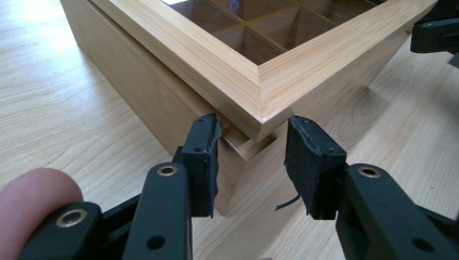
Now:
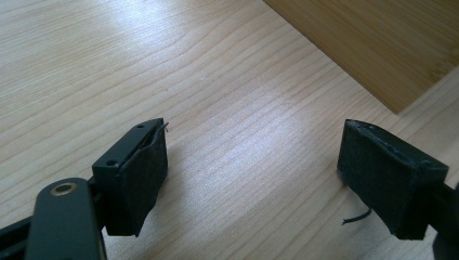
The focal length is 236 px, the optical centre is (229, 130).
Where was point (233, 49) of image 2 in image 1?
[105, 164]
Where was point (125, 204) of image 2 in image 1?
on the gripper
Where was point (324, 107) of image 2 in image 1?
hidden
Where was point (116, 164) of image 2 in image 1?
on the gripper
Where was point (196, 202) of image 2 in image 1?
out of view
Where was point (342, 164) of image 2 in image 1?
on the gripper
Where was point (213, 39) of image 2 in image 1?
[89, 155]
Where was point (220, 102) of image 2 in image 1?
hidden
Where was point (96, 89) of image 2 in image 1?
out of view
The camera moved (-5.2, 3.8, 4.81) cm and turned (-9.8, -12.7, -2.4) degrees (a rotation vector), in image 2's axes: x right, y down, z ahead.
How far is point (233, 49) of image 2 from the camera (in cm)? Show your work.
In image 1: (105, 164)
Lens distortion: small
Corrected for the turn = (105, 164) rotated by (9.8, 12.7, 2.4) degrees = (166, 118)
Disparity in y = 118 - 49 = 69 px
Pixels from centre = 118 - 130 = -12 px
Depth = (focal length · move down - pixels from centre · move ahead) / disparity = (236 · 3.8 - (-12) · 4.81) / 69 = (896.8 - (-57.72)) / 69 = 954.52 / 69 = 13.8 cm
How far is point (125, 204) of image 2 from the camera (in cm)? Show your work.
In image 1: it moves with the camera, so can't triangulate
Estimated depth ≈ 6.2 cm
